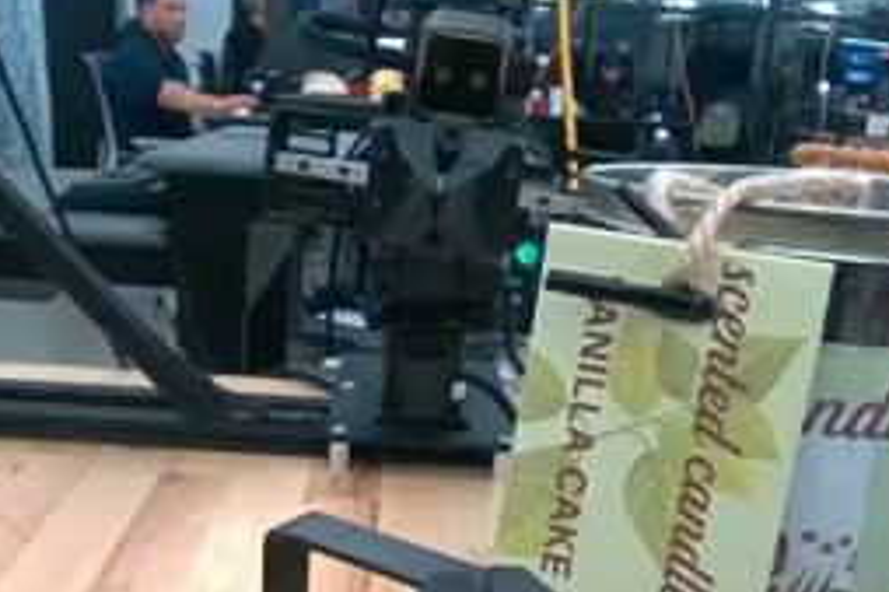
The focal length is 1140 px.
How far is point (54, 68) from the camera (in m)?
4.900
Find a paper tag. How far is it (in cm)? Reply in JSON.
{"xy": [666, 401], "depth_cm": 14.2}
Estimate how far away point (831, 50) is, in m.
4.739
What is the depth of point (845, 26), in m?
4.715
